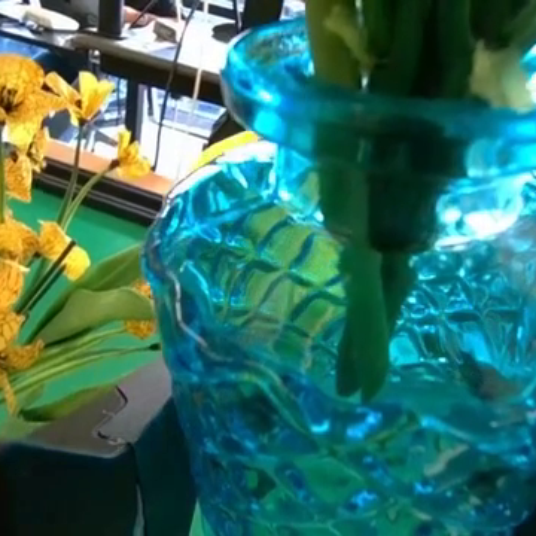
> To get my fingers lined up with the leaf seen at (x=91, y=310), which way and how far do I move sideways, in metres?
left by 0.085 m
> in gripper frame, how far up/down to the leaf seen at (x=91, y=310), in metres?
down by 0.022 m
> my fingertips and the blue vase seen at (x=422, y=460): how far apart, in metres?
0.050 m
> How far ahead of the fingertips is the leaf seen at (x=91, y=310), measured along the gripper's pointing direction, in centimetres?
7.2 cm
